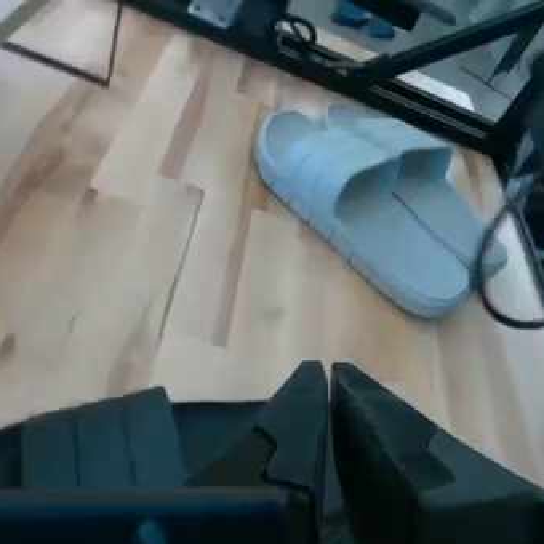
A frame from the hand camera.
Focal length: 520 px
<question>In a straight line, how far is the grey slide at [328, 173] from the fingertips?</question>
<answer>38.2 centimeters.</answer>
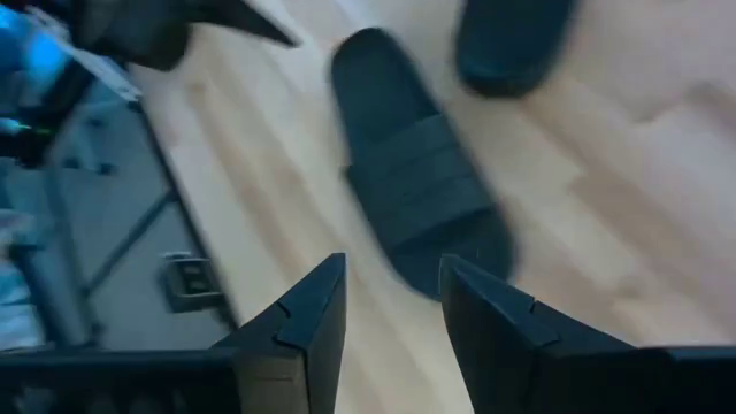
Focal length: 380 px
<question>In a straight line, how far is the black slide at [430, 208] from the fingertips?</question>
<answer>14.9 centimeters.</answer>
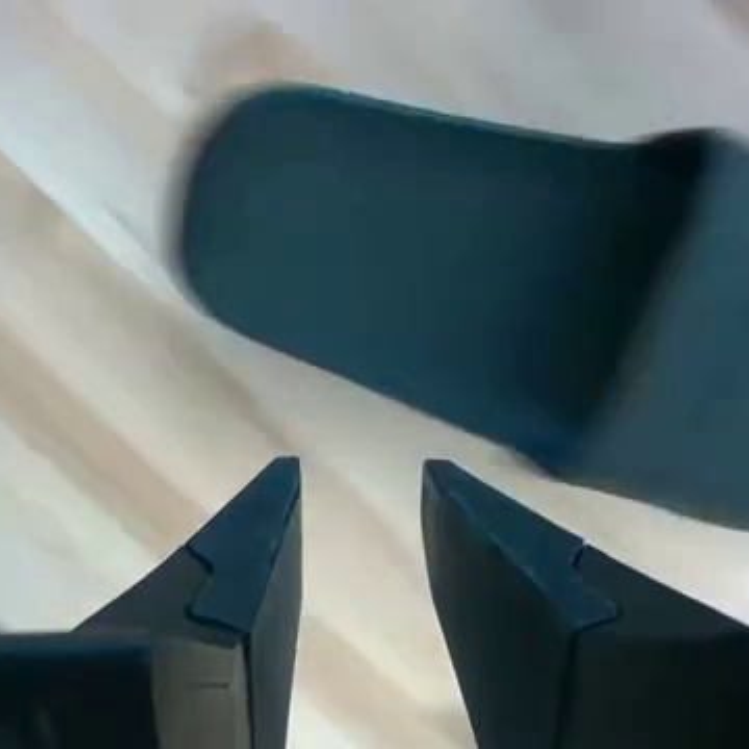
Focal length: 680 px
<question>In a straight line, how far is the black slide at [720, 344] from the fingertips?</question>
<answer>13.4 centimeters.</answer>
